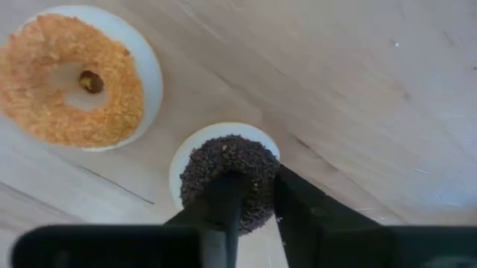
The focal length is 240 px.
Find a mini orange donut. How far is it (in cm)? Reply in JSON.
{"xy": [57, 41], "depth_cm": 7.3}
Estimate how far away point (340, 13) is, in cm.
9.5
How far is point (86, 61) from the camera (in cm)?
7.8
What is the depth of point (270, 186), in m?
0.10
